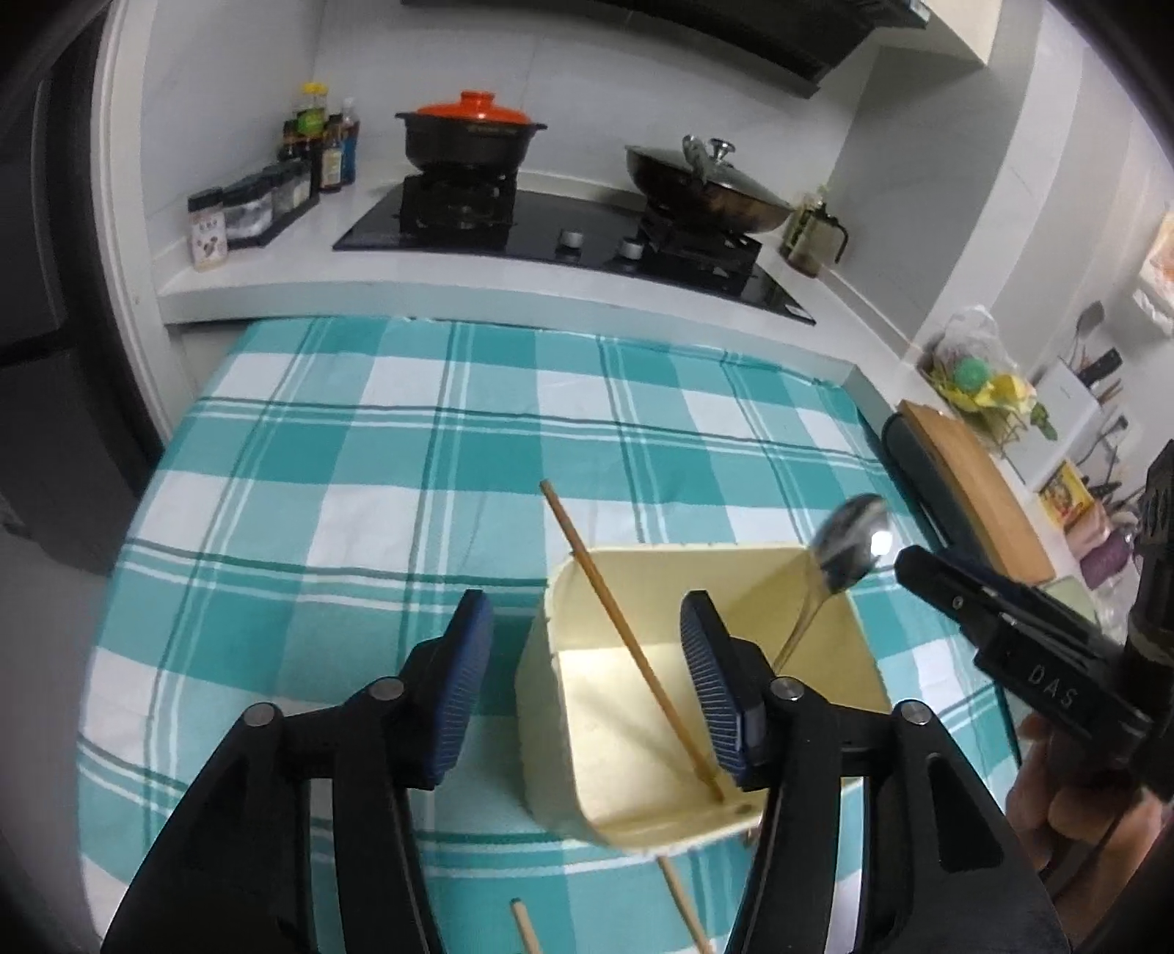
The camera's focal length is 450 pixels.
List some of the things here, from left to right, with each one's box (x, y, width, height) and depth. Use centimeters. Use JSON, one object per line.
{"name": "spice jar", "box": [223, 175, 51, 71], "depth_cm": 40.4}
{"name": "spice jar", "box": [261, 164, 34, 56], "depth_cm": 46.1}
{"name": "spice jar", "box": [280, 163, 19, 50], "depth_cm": 47.9}
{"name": "spice jar", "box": [286, 160, 26, 48], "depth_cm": 50.7}
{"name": "black gas stove", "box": [334, 175, 481, 150], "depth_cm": 60.3}
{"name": "sauce bottle", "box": [341, 98, 19, 88], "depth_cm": 61.7}
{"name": "black pot", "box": [396, 112, 151, 65], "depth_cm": 50.3}
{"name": "cream plastic container", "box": [516, 545, 375, 307], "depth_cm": 23.5}

